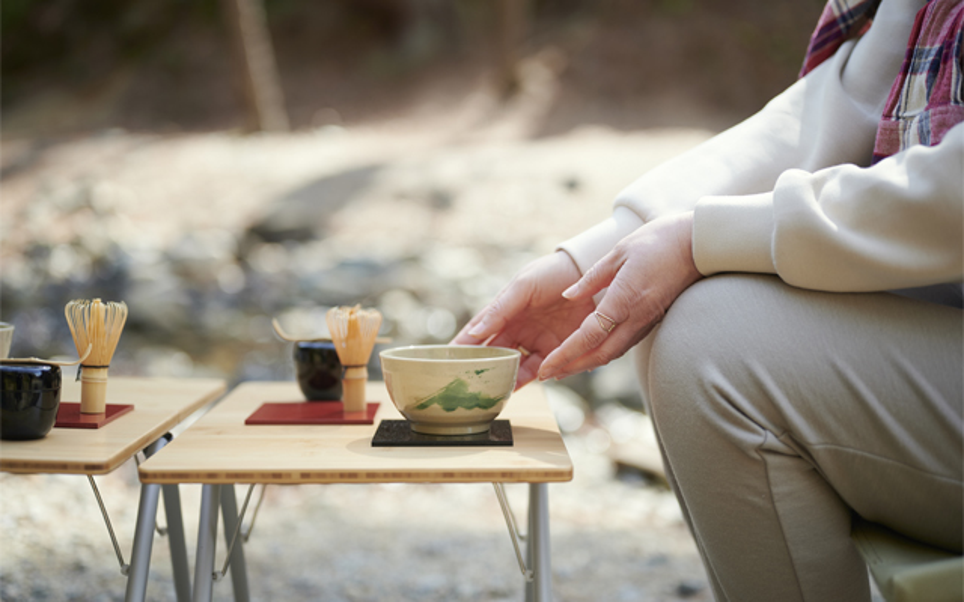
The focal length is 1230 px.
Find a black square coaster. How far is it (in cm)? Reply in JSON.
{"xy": [420, 440], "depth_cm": 105.9}
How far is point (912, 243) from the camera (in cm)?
94.5
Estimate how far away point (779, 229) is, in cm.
98.1
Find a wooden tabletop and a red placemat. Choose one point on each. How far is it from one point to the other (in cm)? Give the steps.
Wooden tabletop: at (350, 449), depth ≈ 104.4 cm
Red placemat: at (309, 414), depth ≈ 119.7 cm
Difference across the image ≈ 5.8 cm
Depth difference = 119.7 - 104.4 = 15.3 cm
Straight-line distance = sqrt(difference across the image^2 + depth difference^2) = sqrt(5.8^2 + 15.3^2) = 16.4 cm
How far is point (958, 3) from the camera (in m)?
1.064
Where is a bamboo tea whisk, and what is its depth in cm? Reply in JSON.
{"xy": [101, 345], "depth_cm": 112.7}
